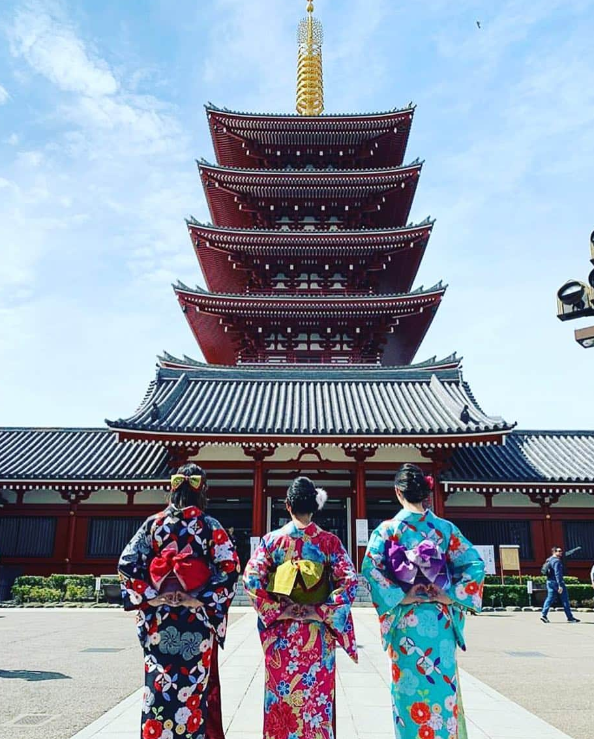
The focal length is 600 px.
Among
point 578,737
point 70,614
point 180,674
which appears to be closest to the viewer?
point 180,674

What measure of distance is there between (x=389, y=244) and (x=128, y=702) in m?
19.0

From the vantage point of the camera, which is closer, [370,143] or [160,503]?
[160,503]

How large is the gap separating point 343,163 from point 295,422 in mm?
13129

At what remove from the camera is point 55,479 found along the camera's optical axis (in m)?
17.0

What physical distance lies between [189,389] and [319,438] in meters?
5.78

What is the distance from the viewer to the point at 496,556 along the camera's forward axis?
16937 millimetres

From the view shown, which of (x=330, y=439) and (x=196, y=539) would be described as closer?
(x=196, y=539)

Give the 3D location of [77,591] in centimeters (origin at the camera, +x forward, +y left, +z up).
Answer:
(1545, 568, -575)

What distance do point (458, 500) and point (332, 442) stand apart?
455 cm

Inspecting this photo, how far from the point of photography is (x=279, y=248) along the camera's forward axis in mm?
22038

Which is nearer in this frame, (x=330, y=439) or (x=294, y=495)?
(x=294, y=495)

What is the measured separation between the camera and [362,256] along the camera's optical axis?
2231cm

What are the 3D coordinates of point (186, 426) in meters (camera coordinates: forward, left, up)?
(15.76, 2.92, -1.51)

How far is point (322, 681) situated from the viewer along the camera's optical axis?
10.8ft

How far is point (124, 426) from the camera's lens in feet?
50.6

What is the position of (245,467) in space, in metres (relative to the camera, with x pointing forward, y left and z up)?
(16.83, 1.45, -2.75)

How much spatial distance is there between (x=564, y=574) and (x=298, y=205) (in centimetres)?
1600

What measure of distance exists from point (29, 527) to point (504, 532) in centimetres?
1377

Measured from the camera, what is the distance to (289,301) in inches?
814

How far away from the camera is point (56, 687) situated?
18.5ft

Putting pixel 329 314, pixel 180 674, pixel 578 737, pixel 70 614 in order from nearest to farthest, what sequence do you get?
pixel 180 674, pixel 578 737, pixel 70 614, pixel 329 314

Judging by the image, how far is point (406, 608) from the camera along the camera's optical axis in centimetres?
325
